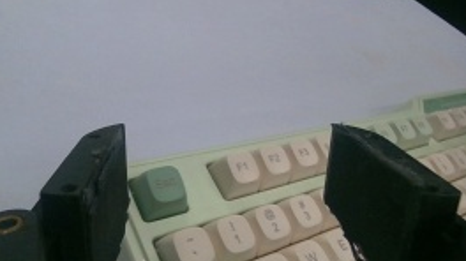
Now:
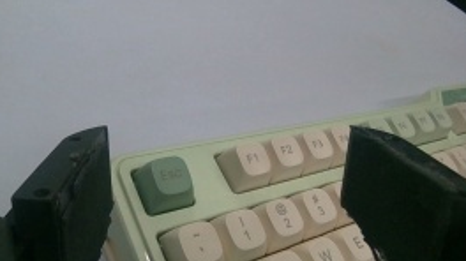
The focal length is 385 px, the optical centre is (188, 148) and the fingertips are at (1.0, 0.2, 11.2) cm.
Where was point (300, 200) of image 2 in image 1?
[288, 205]
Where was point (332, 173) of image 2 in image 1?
[317, 180]
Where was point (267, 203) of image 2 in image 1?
[256, 209]
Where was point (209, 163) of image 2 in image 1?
[201, 172]
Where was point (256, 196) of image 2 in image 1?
[246, 203]
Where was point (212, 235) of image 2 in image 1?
[205, 239]
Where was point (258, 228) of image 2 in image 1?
[248, 232]
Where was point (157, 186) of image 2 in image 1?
[153, 194]
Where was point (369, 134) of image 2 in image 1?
[349, 132]
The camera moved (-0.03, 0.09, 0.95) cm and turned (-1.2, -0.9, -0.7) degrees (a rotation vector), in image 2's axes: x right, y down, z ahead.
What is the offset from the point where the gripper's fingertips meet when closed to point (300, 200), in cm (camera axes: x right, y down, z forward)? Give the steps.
Same point in image 1: (288, 205)
Lens distortion: small
With the camera's turn undone = (288, 205) rotated by (1.2, 0.9, 0.7) degrees = (294, 198)
Parallax in x = 294 - 300 = -6 px, too small to triangulate
Depth by eye ~ 15.3 cm
Right of the camera = (x - centre x) * depth / focal length = (300 - 188) * 15.3 / 385 = 4.5 cm
Down from the camera = (y - centre y) * depth / focal length = (200 - 148) * 15.3 / 385 = 2.1 cm
Offset = (right, down, depth) - fingertips = (4.5, 2.1, 15.3) - (1.0, 0.2, 11.2) = (3.5, 1.9, 4.1) cm
Would closing now pinch that exact spot? no
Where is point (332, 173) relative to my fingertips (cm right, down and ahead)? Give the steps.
Same point in image 1: (317, 180)
Lens distortion: small
With the camera's turn undone = (317, 180) rotated by (1.2, 0.9, 0.7) degrees = (323, 174)
Parallax in x = 323 - 332 = -9 px, too small to triangulate
Depth by eye ~ 17.7 cm
Right of the camera = (x - centre x) * depth / focal length = (332 - 188) * 17.7 / 385 = 6.6 cm
Down from the camera = (y - centre y) * depth / focal length = (173 - 148) * 17.7 / 385 = 1.1 cm
Offset = (right, down, depth) - fingertips = (6.6, 1.1, 17.7) - (1.0, 0.2, 11.2) = (5.6, 0.9, 6.5) cm
Would closing now pinch that exact spot? no
